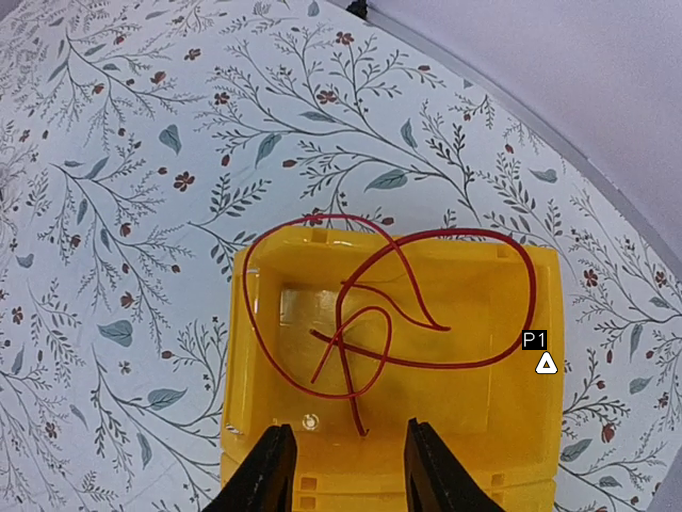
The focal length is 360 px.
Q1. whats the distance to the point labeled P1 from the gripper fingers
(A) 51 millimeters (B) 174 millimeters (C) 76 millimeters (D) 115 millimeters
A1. D

